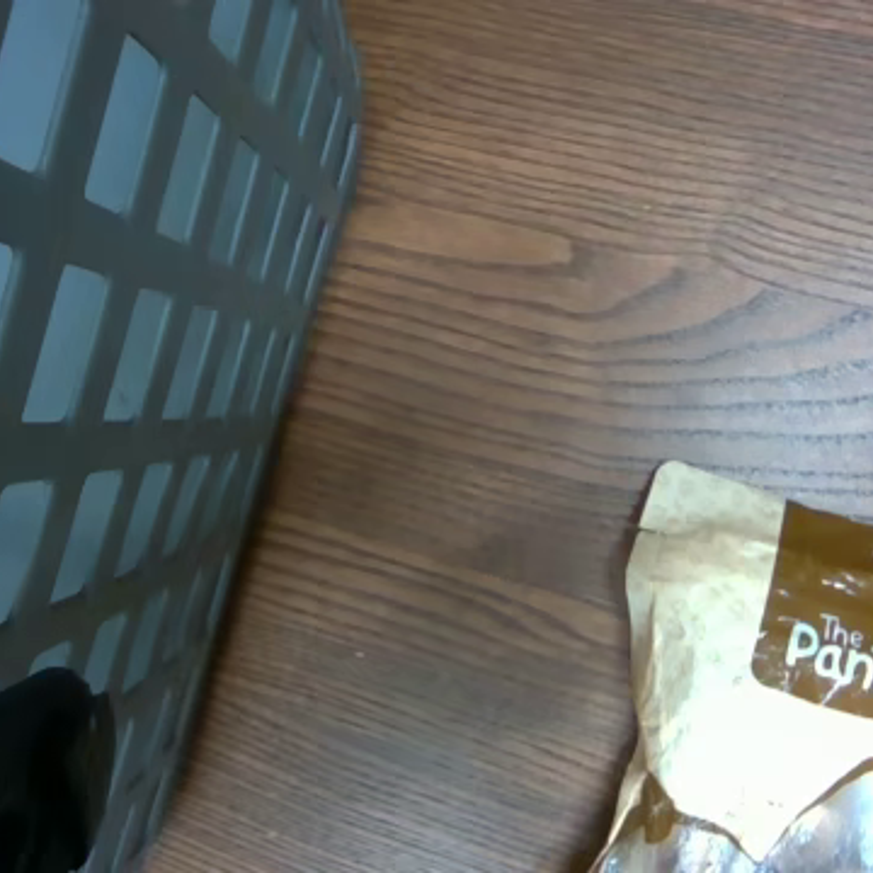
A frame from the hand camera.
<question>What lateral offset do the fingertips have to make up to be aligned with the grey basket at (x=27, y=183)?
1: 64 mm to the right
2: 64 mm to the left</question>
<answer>2</answer>
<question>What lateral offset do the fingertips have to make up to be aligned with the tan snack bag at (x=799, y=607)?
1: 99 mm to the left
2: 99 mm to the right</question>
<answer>2</answer>
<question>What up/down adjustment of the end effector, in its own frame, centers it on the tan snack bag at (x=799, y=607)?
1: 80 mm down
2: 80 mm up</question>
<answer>1</answer>
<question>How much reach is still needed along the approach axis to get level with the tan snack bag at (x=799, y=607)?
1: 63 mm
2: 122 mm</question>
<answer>2</answer>
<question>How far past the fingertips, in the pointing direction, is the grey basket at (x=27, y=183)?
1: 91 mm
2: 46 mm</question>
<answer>2</answer>
